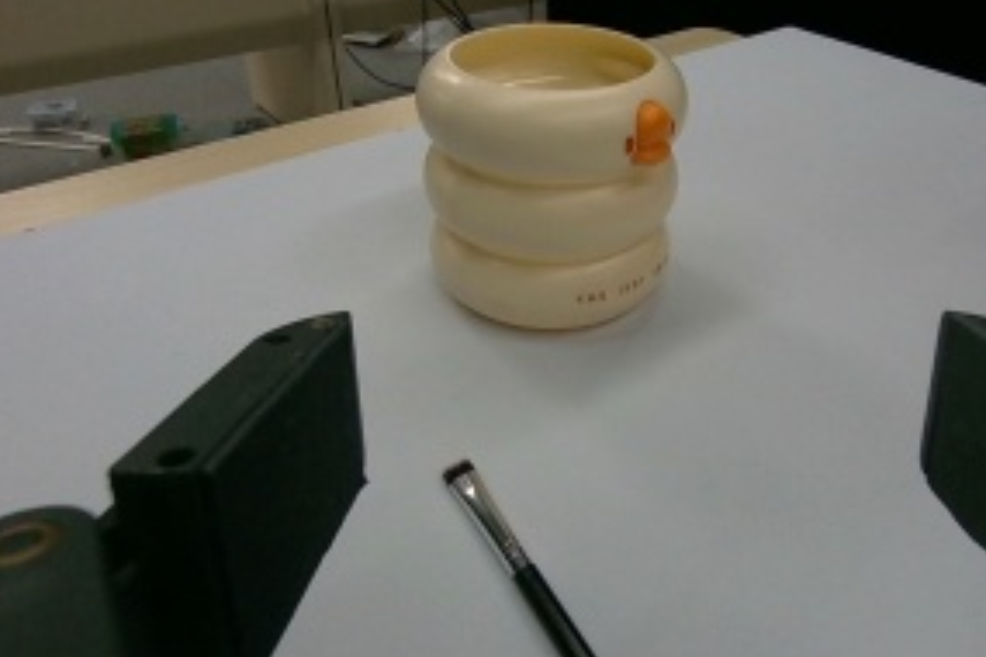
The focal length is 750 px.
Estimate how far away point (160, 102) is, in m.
2.196
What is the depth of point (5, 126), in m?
2.028
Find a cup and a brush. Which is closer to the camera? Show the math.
Cup: pixel (555, 178), depth: about 26.2 cm
Brush: pixel (534, 589), depth: about 20.8 cm
Comparison: 20.8 < 26.2
Closer to the camera: brush
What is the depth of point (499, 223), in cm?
27.7
